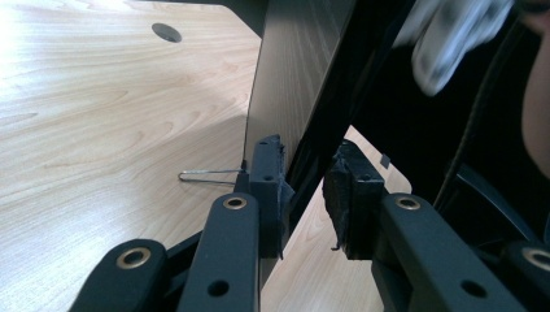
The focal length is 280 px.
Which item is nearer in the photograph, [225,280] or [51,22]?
[225,280]

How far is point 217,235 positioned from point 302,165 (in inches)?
1.52

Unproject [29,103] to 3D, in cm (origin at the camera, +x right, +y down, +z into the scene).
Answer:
(-23.7, -5.1, 26.9)

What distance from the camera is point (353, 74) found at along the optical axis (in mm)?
72

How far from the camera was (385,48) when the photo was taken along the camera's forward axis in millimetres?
67

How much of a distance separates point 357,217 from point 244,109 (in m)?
0.386

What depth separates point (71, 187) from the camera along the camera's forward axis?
0.800ft

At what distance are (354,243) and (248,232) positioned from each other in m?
0.038

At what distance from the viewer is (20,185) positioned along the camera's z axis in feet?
0.738

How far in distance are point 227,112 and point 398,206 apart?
14.72 inches

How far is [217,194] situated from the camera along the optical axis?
1.058 ft

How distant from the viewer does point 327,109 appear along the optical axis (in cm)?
7.9

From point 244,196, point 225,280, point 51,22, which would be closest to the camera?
point 225,280

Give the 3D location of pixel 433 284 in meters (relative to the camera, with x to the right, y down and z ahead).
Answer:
(0.029, 0.023, 0.050)

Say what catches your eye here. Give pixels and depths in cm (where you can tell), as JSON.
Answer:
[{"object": "wire stand", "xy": [208, 176]}, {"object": "tilted board", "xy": [292, 72]}, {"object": "tabletop", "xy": [97, 130], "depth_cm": 29.1}]

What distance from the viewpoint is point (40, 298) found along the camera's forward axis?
7.55 inches

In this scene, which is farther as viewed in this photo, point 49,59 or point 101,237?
point 49,59

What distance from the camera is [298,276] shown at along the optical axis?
31.3 centimetres
